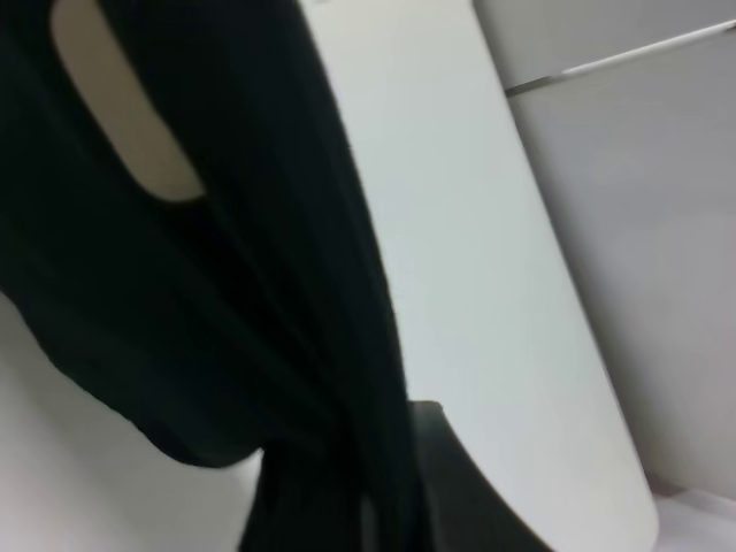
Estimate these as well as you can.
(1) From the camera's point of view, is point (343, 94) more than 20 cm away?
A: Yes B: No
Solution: A: Yes
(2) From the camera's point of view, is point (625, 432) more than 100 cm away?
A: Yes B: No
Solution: B: No
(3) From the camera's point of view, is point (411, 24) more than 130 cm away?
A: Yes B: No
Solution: B: No
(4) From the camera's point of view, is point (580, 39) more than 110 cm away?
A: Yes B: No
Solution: B: No
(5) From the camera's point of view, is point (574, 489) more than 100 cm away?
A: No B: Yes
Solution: A: No
